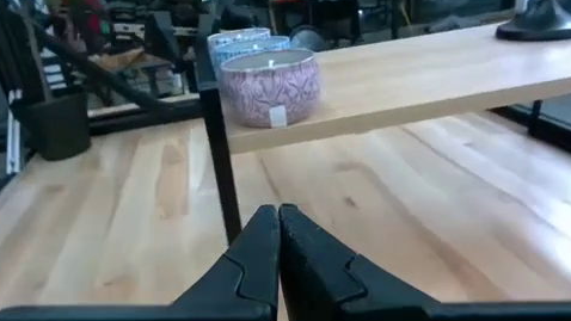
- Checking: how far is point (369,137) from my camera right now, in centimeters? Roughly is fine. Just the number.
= 56
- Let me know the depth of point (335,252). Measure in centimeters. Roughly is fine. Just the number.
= 8
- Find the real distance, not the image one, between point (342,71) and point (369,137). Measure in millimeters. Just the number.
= 242
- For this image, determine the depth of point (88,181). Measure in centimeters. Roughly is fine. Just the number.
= 52
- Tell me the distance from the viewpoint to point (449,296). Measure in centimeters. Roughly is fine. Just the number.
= 30
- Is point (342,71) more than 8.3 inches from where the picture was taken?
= yes
